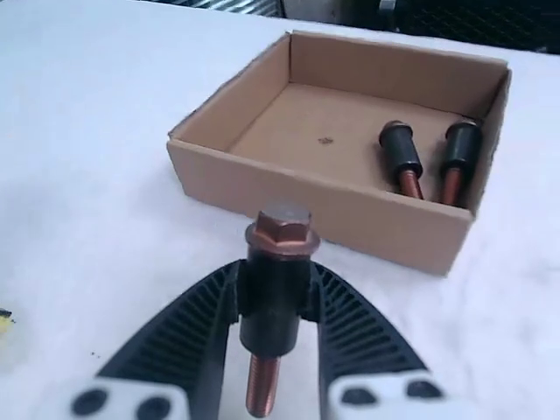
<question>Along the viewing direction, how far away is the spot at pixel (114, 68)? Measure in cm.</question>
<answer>35.2 centimeters, roughly.</answer>
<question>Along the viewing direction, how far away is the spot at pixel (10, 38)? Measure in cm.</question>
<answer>41.8 centimeters, roughly.</answer>
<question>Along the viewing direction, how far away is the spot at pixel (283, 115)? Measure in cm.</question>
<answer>27.9 centimeters, roughly.</answer>
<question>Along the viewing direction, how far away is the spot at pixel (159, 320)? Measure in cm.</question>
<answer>9.7 centimeters, roughly.</answer>
